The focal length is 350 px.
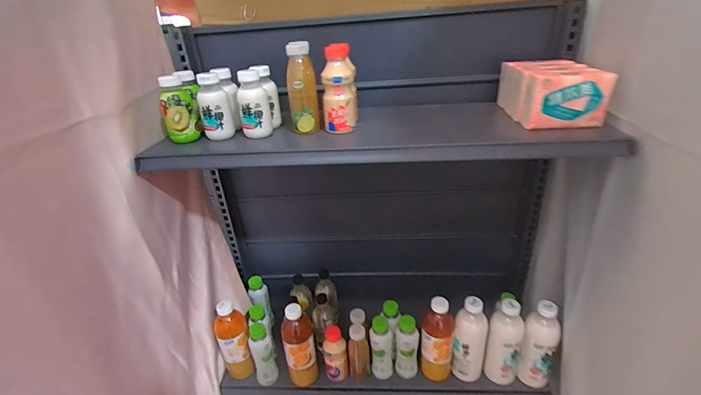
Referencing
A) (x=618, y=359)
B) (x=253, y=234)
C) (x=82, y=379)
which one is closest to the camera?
(x=82, y=379)

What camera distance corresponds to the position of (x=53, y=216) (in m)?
0.539

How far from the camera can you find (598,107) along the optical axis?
634mm

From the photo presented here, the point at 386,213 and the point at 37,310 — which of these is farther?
the point at 386,213

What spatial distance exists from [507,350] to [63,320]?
36.57 inches

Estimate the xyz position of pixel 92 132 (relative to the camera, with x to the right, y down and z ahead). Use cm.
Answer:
(-44.9, -11.3, 60.7)

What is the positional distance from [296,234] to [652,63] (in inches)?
36.70

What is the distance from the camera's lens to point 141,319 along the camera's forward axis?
0.705 m

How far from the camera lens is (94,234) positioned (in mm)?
605

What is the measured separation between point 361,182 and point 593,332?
2.204ft

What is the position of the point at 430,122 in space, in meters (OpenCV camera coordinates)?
(0.206, -0.193, 0.901)

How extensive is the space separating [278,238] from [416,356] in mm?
538

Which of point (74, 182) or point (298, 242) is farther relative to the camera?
point (298, 242)

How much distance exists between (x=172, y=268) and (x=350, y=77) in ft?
1.827

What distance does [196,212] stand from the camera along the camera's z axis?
2.879 ft

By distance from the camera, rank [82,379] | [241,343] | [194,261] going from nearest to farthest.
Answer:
[82,379] < [194,261] < [241,343]

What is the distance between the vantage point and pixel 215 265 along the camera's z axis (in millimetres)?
961

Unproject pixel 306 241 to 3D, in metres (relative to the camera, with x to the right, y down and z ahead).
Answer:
(-0.143, 0.145, 1.136)

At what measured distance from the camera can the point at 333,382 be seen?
96.8cm

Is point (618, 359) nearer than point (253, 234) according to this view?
Yes

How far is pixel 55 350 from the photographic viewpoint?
1.809ft

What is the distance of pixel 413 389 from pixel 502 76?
837mm

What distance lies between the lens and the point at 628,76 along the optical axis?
601mm
